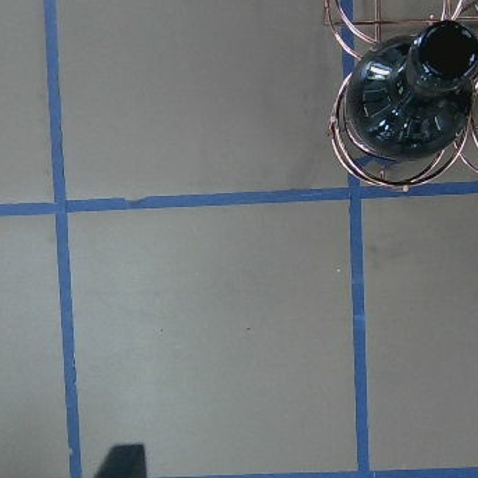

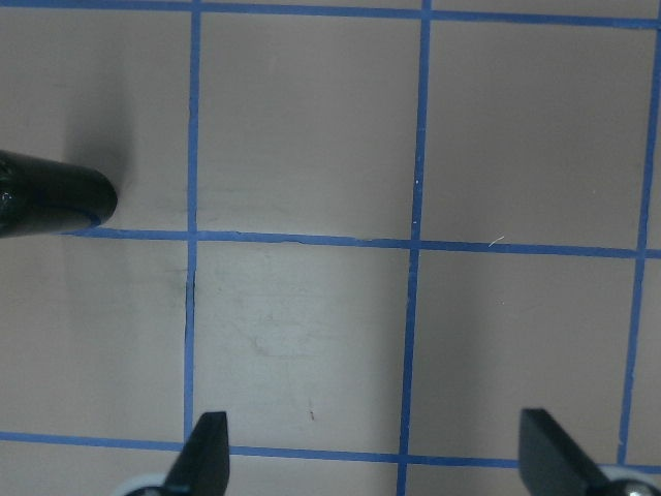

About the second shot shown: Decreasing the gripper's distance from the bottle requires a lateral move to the left.
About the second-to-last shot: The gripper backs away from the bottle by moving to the left.
